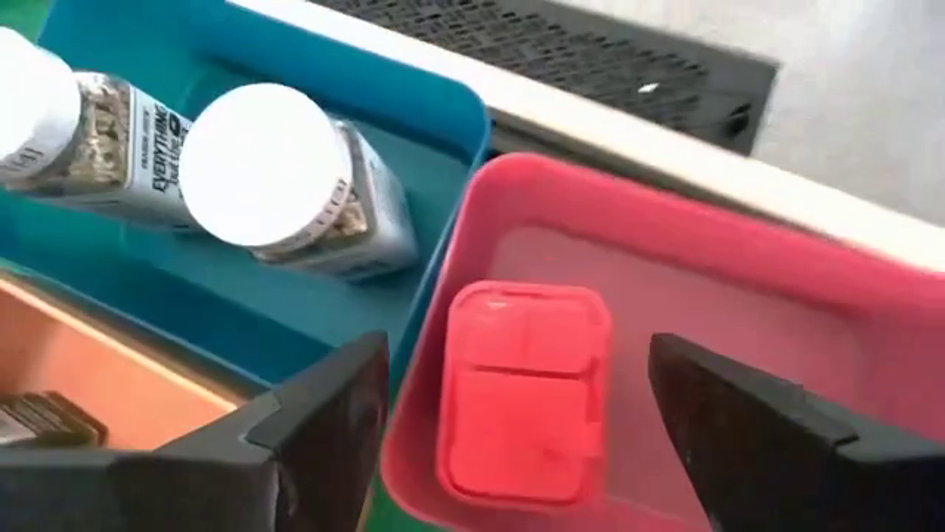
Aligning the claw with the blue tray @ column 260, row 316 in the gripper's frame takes 0.121m left and 0.051m down.
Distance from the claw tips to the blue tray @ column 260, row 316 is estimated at 0.179m.
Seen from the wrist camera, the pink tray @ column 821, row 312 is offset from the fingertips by 0.145m right.
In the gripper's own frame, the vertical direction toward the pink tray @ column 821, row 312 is down.
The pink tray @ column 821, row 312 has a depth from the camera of 0.217m.
